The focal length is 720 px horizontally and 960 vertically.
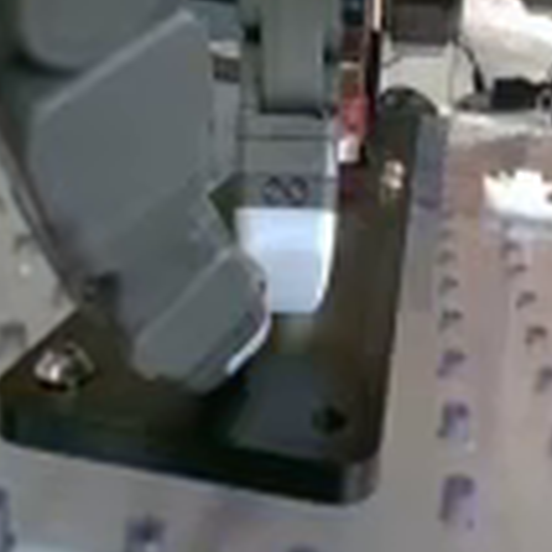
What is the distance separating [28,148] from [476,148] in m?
0.39

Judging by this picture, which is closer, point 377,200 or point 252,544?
point 252,544

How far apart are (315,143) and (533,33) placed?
1.13 m

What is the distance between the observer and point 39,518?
11.9 cm

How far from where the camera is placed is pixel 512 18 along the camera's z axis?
3.770 feet

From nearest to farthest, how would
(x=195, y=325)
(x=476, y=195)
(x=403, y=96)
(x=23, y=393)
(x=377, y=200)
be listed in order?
(x=195, y=325)
(x=23, y=393)
(x=377, y=200)
(x=476, y=195)
(x=403, y=96)

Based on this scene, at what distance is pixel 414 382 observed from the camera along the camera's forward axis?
0.17 meters

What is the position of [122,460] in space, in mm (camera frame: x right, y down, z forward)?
(-26, 24, 131)

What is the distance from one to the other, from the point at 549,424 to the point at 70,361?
100 mm

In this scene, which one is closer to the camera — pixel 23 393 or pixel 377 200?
pixel 23 393

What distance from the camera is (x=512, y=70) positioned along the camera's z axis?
3.885ft

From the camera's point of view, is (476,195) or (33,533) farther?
(476,195)

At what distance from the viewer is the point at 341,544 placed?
0.12 meters

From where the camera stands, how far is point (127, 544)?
11.1cm

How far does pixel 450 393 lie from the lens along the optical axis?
162 mm

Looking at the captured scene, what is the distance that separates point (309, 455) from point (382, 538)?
0.053 ft

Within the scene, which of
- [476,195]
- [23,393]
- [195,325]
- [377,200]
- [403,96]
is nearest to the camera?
[195,325]

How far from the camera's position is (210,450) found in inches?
4.97

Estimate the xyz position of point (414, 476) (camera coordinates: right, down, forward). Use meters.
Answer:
(0.026, 0.029, 0.134)

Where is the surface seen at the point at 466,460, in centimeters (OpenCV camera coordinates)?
(3.8, 2.8, 13.9)

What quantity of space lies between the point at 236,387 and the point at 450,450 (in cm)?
4.4

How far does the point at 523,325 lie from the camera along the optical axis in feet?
0.65

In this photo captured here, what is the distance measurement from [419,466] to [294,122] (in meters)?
0.06
